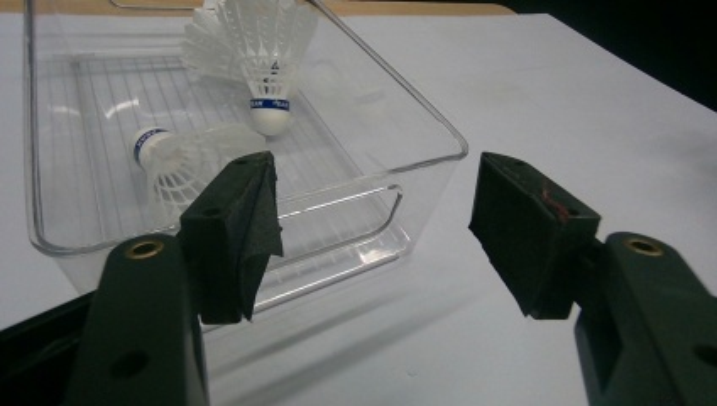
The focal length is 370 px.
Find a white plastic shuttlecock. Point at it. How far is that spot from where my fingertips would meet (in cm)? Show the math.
Where the fingertips would meet: at (375, 187), depth ~ 10.8 cm
White plastic shuttlecock: at (259, 29), depth ~ 24.1 cm
Ahead = object depth - fingertip depth = 24.1 - 10.8 = 13.3 cm
Right of the fingertips ~ -7.0 cm
Down from the fingertips ~ -11.0 cm
Total distance = sqrt(ahead**2 + right**2 + down**2) = sqrt(13.3**2 + (-7.0)**2 + (-11.0)**2) = 18.6 cm
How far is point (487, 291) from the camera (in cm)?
21.1
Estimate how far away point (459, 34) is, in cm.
48.1
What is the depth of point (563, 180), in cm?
30.4
